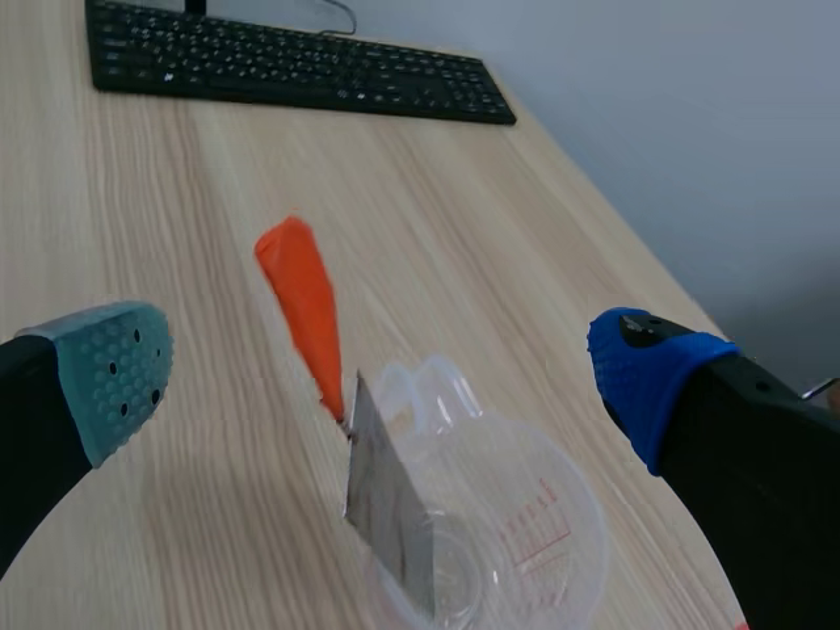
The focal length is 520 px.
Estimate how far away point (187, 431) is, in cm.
25.7
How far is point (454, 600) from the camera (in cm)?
24.9
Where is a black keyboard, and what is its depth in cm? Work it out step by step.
Position in the image: (289, 64)
Endpoints: (87, 42), (491, 76)
Size in pixels = sqrt((491 - 87)^2 + (76 - 42)^2) = 405 px
Actual size ≈ 41.0 cm
Depth = focal length * actual size / size in pixels = 520 * 41.0 / 405 = 52.6 cm
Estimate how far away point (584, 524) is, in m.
0.30
